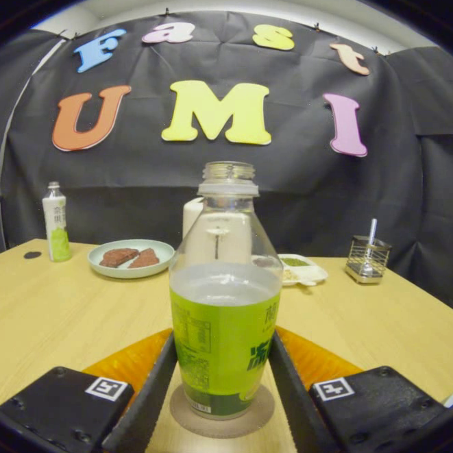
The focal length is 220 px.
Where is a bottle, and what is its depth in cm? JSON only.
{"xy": [227, 268], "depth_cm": 10.8}
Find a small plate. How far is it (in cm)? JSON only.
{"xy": [123, 272], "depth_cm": 39.3}
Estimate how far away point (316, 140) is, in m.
0.59
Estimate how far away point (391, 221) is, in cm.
66.5
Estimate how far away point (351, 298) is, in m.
0.37
